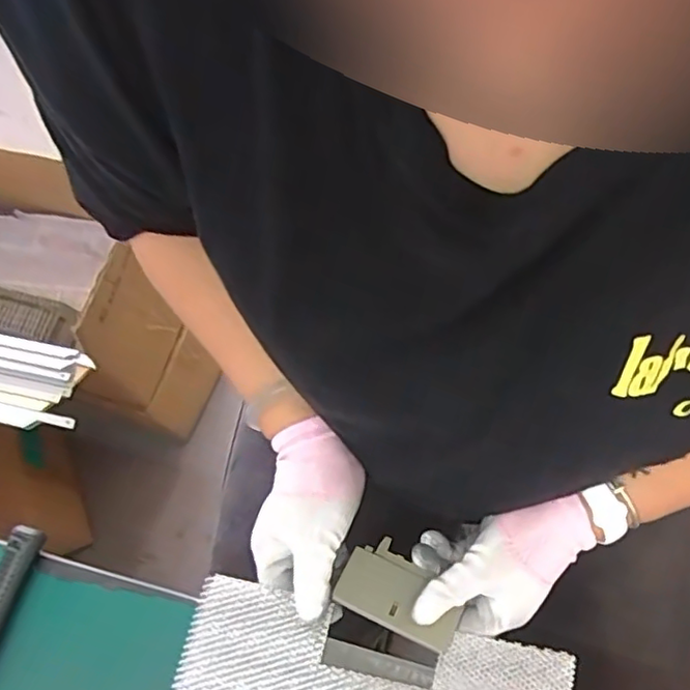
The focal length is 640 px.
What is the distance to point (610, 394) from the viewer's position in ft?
0.901

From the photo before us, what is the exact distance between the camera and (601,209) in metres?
0.237

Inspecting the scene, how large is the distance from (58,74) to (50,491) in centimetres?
105.7

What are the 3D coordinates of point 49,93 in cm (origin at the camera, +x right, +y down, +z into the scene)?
(-12.0, -9.9, 30.2)

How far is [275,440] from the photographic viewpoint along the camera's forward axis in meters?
0.447

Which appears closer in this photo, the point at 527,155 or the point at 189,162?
the point at 527,155

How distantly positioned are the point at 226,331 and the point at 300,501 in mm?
126

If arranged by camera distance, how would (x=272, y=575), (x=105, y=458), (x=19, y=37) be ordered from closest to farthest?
(x=19, y=37) → (x=272, y=575) → (x=105, y=458)

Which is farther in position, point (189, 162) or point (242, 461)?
point (242, 461)

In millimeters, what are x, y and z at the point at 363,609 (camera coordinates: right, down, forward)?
(13, 182, 413)

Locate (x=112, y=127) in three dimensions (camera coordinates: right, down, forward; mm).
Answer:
(-95, -86, 299)

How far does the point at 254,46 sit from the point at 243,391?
0.248 meters

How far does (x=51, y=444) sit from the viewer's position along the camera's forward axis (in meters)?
1.223

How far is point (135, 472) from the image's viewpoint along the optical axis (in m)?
1.342

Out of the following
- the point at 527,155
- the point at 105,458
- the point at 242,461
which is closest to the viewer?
the point at 527,155

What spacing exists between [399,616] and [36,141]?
1670 mm

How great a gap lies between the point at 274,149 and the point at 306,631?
302 mm

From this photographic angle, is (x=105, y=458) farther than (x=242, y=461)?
Yes

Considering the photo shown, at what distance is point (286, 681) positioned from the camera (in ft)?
1.301

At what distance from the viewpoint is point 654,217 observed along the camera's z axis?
0.753 feet

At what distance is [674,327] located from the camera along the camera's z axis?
9.89 inches

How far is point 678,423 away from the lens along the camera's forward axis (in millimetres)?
287

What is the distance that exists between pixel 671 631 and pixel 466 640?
262mm
